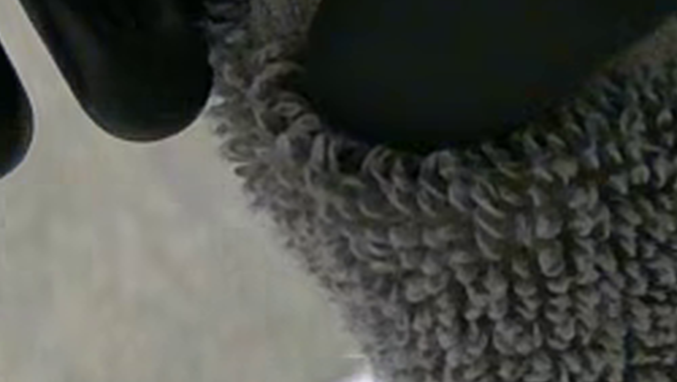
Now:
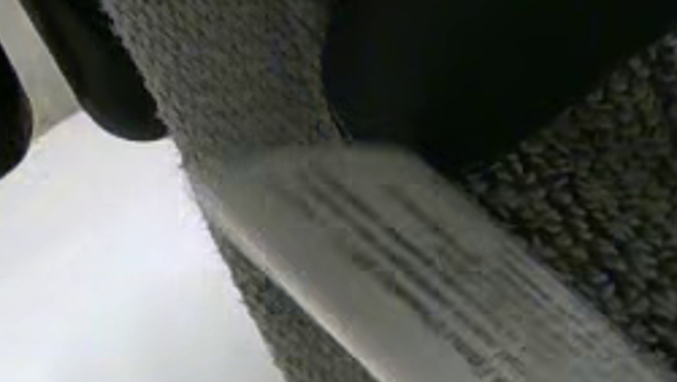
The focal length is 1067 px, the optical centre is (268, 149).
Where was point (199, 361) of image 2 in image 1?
out of view
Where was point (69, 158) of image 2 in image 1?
out of view
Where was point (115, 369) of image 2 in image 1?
out of view
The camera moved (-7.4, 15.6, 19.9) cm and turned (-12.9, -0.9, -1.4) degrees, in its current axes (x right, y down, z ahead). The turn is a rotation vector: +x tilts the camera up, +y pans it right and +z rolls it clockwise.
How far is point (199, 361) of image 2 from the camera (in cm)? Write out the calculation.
Same point in image 1: out of view, so can't triangulate
Estimated depth ≈ 27.0 cm
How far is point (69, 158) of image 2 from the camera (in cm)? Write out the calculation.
Same point in image 1: out of view, so can't triangulate
Estimated depth ≈ 48.0 cm
